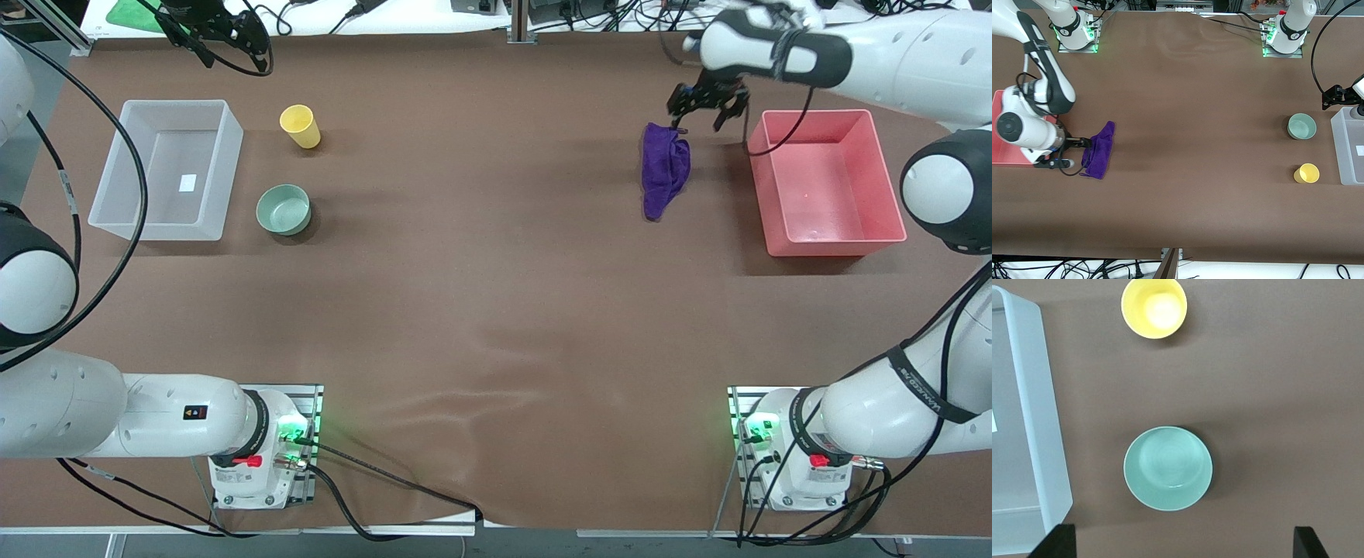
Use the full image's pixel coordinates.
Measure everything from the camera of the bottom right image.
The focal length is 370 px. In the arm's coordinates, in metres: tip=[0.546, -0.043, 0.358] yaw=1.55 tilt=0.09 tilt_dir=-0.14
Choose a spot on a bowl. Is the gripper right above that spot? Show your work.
Bowl: pixel (1167, 467)
Going straight down, the gripper lands at: (1205, 392)
Gap right in the image ≈ -0.056 m
Gap up in the image ≈ -0.106 m
Image right, in the arm's axes = (cos(yaw), sin(yaw)) = (cos(1.55), sin(1.55)) = (0.021, 1.000)
Image up, in the arm's axes = (-sin(yaw), cos(yaw)) = (-1.000, 0.021)
Move = gap right · image right + gap up · image up = -0.056 · (0.021, 1.000) + (-0.106) · (-1.000, 0.021) = (0.105, -0.058) m
Goal = tip + move = (0.546, -0.043) + (0.105, -0.058) = (0.651, -0.101) m
Length of the move = √(0.105² + (-0.058)²) = 0.120 m
Lined up (within 0.02 m)? 0.120 ≥ 0.02, so no
